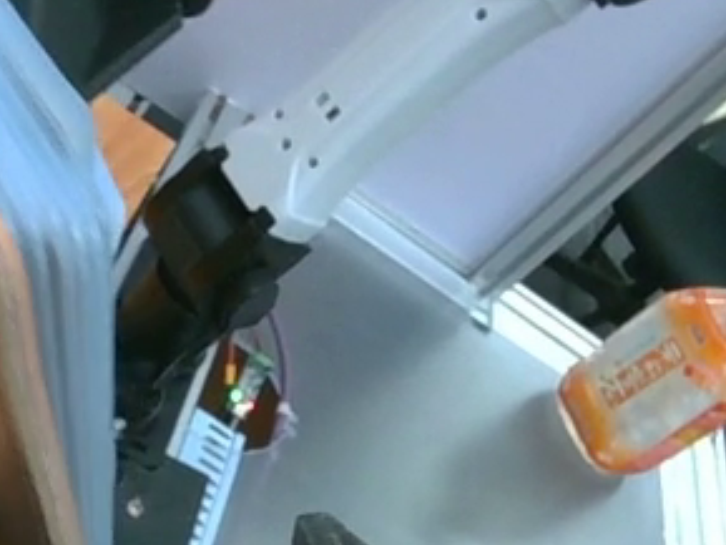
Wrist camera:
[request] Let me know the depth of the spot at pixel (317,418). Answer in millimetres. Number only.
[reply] 765
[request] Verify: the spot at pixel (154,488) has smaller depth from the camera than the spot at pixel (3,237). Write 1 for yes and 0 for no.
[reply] 0
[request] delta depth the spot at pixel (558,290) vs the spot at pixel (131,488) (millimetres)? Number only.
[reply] 2089
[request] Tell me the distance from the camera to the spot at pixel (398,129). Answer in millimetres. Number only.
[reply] 592
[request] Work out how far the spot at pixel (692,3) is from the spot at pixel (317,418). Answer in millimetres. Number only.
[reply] 394
